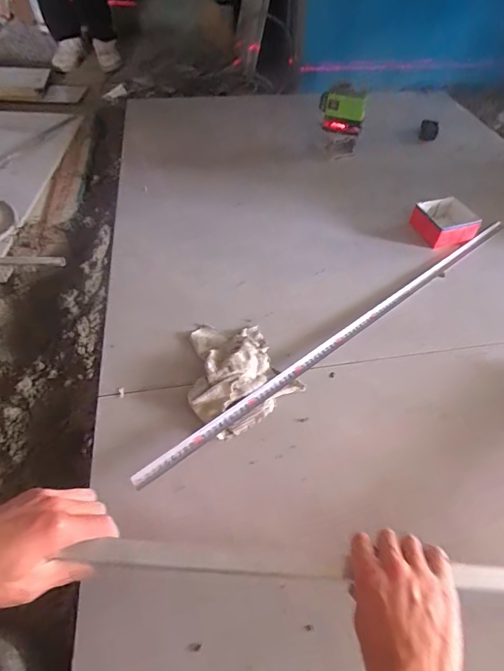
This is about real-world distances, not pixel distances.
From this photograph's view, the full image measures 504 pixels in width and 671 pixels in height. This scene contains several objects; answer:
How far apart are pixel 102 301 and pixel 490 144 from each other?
1.27 metres

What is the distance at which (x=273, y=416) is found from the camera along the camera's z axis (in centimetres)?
62.6

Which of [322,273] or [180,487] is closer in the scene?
[180,487]

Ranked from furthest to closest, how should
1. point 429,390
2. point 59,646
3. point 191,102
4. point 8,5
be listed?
point 8,5 → point 191,102 → point 429,390 → point 59,646

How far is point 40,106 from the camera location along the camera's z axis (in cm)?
140.4

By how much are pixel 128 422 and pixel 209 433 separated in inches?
4.91

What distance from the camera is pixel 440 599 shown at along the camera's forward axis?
34.3cm

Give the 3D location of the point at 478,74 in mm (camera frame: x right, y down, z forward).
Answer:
(903, -1040, 1537)

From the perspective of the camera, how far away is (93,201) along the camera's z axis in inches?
40.28

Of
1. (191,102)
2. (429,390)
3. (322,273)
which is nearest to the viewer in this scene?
(429,390)

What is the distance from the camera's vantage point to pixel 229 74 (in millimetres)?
1539

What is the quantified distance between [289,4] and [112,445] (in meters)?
1.79

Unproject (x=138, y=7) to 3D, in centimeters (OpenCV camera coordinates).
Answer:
(-56.3, -163.3, 197.0)

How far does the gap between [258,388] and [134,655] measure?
0.35m

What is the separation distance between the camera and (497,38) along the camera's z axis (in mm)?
1494

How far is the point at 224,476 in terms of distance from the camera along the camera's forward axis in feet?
1.85

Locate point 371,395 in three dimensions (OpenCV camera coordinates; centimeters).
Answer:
(19.5, 9.8, 65.1)

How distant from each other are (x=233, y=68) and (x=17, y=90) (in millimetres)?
777

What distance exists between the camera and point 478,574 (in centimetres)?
38.9

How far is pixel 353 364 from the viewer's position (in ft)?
2.25

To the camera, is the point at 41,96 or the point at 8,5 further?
the point at 8,5

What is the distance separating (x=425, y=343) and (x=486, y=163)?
0.77 metres
